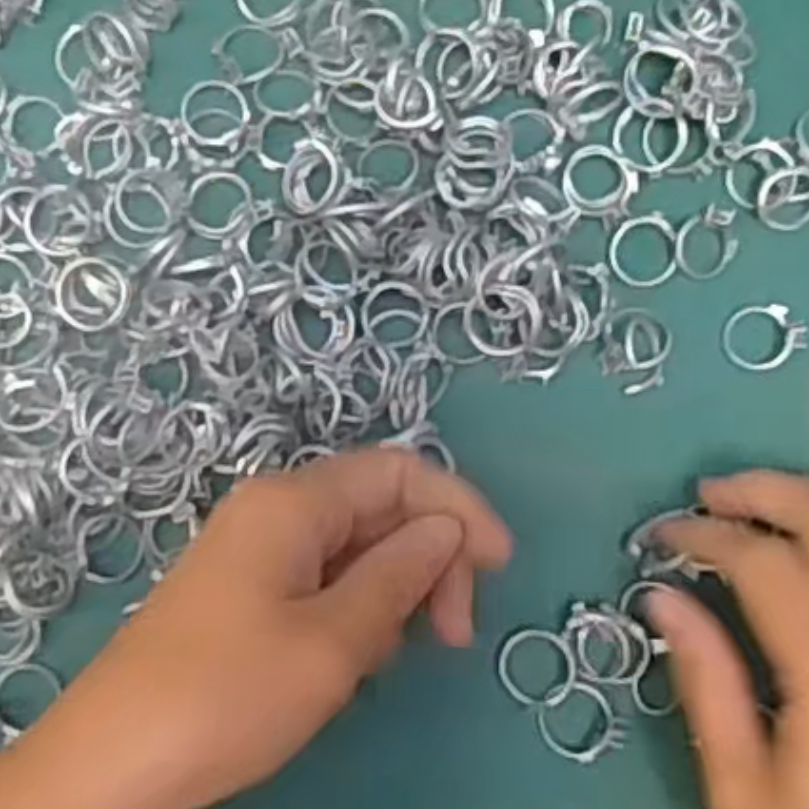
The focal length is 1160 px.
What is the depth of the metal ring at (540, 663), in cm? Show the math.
Opposite edges: (495, 669), (576, 669)
Physical size ≈ 2.4 cm
Size in the image = 576 - 495 = 81 px
Depth = focal length × physical size / size in the image = 1160 × 2.4 / 81 = 34.4 cm
